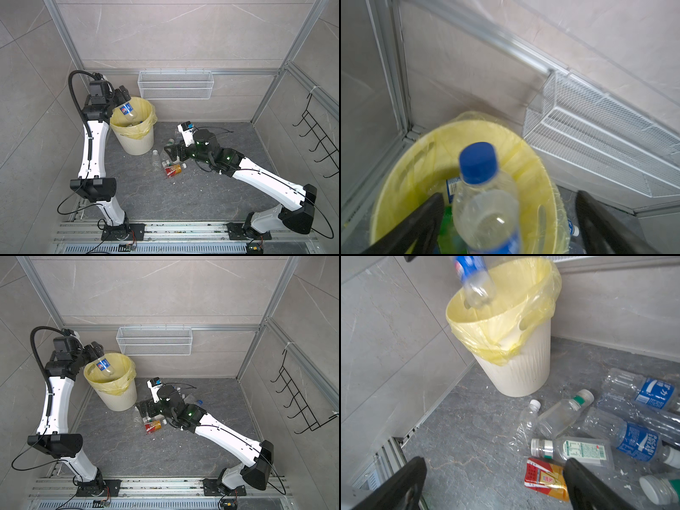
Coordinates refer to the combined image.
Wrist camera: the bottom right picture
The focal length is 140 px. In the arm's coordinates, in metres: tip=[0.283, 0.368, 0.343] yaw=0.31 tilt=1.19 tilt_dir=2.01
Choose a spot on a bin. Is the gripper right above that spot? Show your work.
Bin: at (520, 373)
Where the gripper would land: (539, 497)
Offset right in the image ≈ 0.012 m (measured parallel to the ground, though from here the point appears left of the landing spot)
Offset up in the image ≈ 0.248 m
Image right, in the arm's axes = (cos(yaw), sin(yaw)) = (cos(0.31), sin(0.31)) = (0.952, 0.305)
Image up, in the arm's axes = (-sin(yaw), cos(yaw)) = (-0.305, 0.952)
Move = offset right · image right + offset up · image up = 0.012 · (0.952, 0.305) + 0.248 · (-0.305, 0.952) = (-0.064, 0.240) m
Target = tip + move = (0.283, 0.368) + (-0.064, 0.240) = (0.219, 0.608) m
Distance to move = √((-0.064)² + 0.240²) = 0.248 m
Lined up (within 0.02 m)? 0.248 ≥ 0.02, so no
